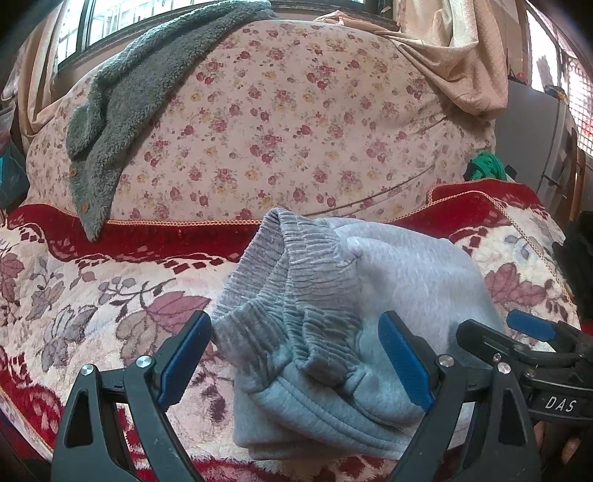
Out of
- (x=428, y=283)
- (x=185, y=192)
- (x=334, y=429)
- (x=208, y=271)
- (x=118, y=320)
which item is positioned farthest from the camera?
(x=185, y=192)

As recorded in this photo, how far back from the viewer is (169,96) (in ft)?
1.213

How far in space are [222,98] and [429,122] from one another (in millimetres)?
523

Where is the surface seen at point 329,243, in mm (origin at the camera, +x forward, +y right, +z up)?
(164, 25, 4)

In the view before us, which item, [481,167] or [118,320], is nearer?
[118,320]

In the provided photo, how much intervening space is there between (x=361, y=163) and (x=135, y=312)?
50.5 cm

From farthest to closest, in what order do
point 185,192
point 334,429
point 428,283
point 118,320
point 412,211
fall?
point 412,211, point 185,192, point 118,320, point 428,283, point 334,429

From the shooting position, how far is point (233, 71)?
1.242 ft

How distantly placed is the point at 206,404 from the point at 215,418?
0.057ft

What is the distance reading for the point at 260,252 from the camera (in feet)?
0.566

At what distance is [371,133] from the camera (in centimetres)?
47.2

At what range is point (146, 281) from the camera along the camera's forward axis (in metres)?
0.311

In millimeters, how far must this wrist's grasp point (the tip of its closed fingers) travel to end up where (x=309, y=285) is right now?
23

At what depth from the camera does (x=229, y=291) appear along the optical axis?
0.163 m

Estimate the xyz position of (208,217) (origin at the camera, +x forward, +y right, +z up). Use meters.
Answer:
(0.438, -0.176, 0.065)

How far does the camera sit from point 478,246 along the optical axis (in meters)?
0.334

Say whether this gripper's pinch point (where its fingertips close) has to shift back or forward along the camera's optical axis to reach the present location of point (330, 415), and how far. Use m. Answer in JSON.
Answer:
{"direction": "back", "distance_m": 0.030}

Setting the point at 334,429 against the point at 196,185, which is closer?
the point at 334,429

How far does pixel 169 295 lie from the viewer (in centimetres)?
29.0

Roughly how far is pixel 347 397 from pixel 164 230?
455 millimetres

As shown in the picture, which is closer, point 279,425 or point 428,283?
point 279,425

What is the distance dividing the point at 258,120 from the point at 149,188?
27.4 centimetres

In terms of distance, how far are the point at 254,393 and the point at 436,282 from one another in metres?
0.138

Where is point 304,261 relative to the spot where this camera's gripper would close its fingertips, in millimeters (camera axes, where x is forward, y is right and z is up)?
(21, 6, 27)

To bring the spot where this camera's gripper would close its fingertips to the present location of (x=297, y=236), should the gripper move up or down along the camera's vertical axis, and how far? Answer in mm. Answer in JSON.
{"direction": "up", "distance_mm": 44}

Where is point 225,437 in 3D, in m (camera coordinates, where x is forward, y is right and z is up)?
(0.151, -0.064, -0.175)

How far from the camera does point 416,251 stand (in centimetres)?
17.4
